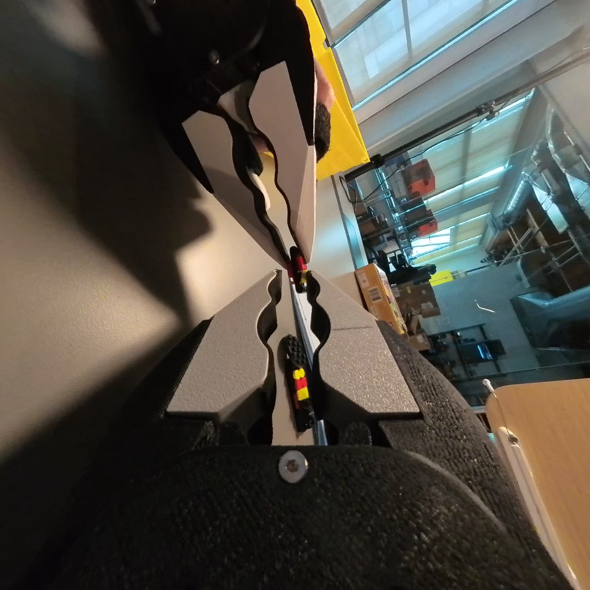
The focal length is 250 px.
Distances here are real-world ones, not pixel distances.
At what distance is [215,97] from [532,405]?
0.58m

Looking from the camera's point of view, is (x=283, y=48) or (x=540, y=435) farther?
(x=540, y=435)

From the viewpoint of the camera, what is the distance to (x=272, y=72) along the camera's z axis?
125 millimetres

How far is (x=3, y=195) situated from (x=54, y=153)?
1.28 inches

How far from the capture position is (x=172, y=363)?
0.256 feet

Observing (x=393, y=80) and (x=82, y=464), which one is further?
(x=393, y=80)

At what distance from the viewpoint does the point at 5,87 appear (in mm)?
103

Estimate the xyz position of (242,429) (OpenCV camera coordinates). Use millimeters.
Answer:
(-15, 39, 71)

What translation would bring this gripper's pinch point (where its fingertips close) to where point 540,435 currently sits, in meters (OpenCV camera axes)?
(0.380, 0.231, 0.230)

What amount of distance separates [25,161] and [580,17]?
416.3 centimetres

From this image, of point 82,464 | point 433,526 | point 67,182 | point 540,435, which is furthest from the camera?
point 540,435

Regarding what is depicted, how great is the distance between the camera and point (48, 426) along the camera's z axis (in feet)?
0.28

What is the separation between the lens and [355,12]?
2.21 meters

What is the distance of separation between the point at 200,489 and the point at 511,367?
20.447 ft

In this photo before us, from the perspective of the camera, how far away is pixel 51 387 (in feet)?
0.29

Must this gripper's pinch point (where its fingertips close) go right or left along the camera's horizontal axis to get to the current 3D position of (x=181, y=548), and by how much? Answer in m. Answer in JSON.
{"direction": "left", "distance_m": 0.018}

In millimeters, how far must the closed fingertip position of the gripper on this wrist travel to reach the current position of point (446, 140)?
4910

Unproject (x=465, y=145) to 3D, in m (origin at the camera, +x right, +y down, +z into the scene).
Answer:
(2.724, -2.391, 3.951)

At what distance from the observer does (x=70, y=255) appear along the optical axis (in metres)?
0.10

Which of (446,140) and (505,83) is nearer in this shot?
(505,83)

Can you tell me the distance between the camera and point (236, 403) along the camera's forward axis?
66 mm

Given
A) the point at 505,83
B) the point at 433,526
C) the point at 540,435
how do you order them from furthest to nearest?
the point at 505,83, the point at 540,435, the point at 433,526

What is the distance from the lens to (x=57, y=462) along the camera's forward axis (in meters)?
0.08

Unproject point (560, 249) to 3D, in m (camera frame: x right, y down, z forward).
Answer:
(4.422, -0.756, 4.130)

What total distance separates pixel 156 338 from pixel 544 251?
6.35 metres

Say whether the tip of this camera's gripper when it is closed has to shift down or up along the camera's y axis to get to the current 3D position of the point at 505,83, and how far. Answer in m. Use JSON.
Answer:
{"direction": "up", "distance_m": 2.281}

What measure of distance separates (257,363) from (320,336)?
3.8cm
